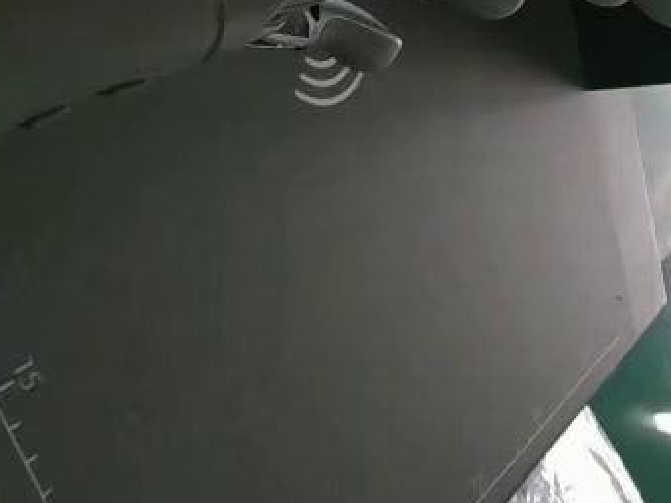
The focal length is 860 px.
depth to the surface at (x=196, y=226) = 23.5 cm
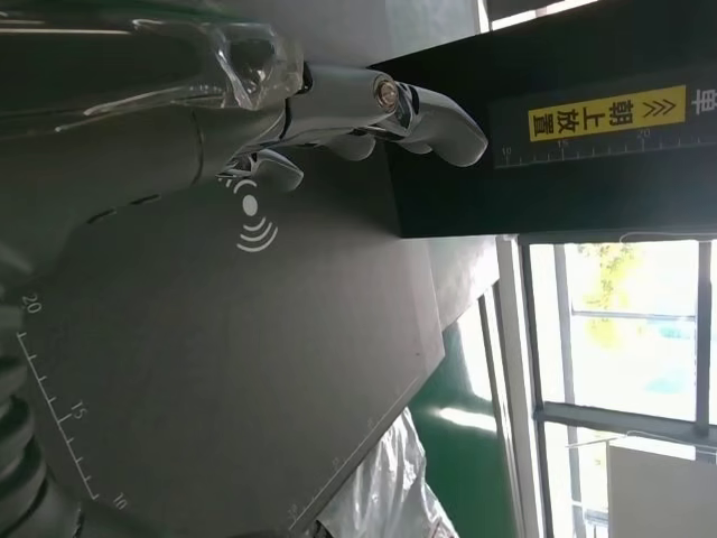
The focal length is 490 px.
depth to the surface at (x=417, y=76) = 34.9 cm
